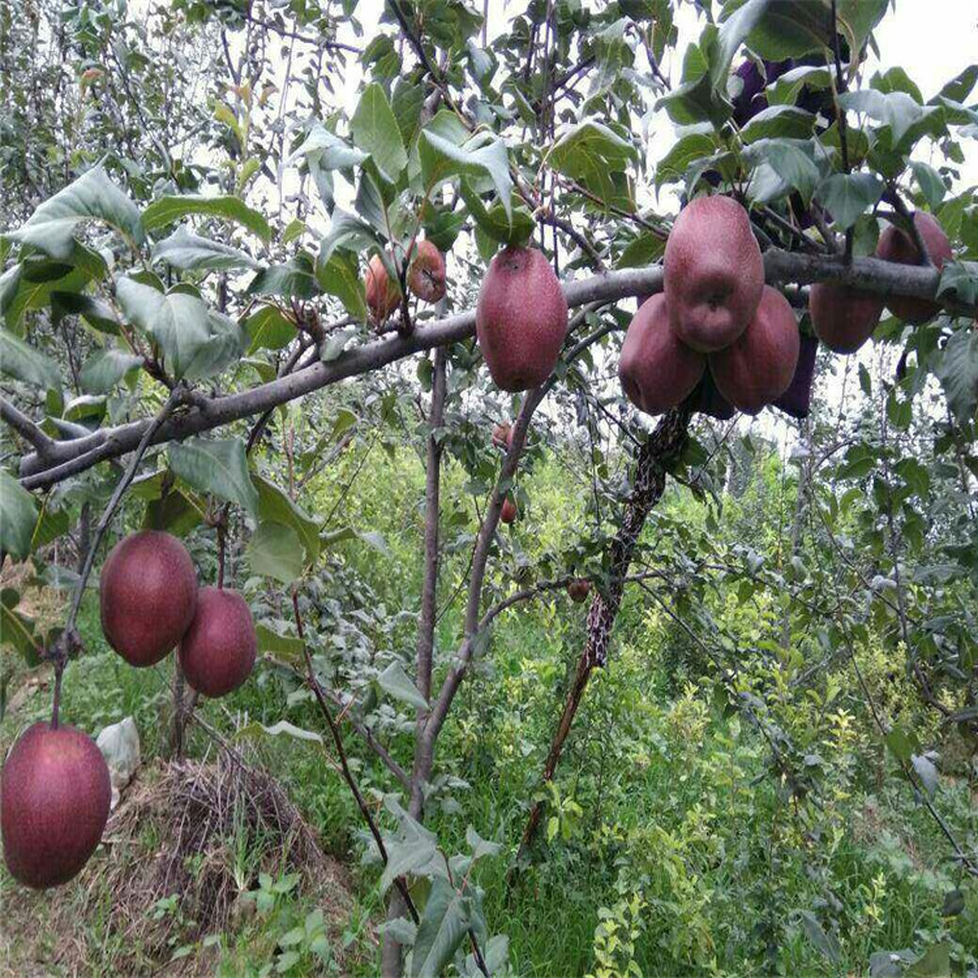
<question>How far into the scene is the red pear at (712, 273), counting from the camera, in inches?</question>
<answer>About 27.9 in.</answer>
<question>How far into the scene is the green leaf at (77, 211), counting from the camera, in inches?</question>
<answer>About 27.1 in.</answer>
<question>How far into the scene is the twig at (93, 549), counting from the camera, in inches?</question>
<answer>About 25.9 in.</answer>
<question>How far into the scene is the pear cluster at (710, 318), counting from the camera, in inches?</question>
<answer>About 28.7 in.</answer>
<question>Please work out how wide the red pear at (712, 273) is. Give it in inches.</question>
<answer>I'd put it at 2.4 in.</answer>
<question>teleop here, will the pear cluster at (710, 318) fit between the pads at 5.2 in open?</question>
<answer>yep</answer>
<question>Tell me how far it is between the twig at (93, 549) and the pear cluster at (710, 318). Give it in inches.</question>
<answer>About 15.5 in.</answer>
